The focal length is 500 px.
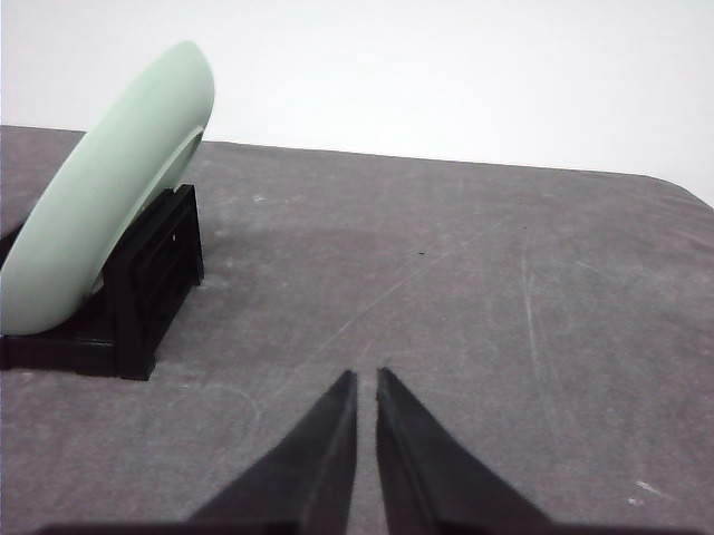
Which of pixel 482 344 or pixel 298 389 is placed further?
pixel 482 344

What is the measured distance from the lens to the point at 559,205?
0.599 meters

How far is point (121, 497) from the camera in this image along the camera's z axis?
23.3 centimetres

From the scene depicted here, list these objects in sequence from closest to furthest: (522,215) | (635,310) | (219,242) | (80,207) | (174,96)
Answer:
1. (80,207)
2. (174,96)
3. (635,310)
4. (219,242)
5. (522,215)

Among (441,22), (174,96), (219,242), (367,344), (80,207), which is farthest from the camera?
(441,22)

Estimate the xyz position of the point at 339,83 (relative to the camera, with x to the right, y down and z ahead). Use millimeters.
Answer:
(-36, -246, 679)

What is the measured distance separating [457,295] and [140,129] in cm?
26.5

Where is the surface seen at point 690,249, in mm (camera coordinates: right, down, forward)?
(332, -18, 520)

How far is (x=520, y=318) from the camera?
386 millimetres

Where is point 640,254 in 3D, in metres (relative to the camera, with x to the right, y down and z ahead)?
(0.269, -0.011, 0.498)

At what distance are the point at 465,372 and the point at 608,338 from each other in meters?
0.122

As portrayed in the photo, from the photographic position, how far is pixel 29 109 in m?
0.697

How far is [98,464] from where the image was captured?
24.8cm

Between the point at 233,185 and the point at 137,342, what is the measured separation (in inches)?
12.47

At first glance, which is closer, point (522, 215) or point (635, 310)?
point (635, 310)

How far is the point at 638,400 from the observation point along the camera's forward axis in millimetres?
316

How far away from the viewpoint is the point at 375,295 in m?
0.399

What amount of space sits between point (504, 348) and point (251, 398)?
0.174 metres

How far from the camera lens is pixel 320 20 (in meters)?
0.643

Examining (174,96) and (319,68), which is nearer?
(174,96)

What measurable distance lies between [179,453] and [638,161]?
2.361ft

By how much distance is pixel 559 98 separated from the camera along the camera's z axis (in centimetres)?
68.7
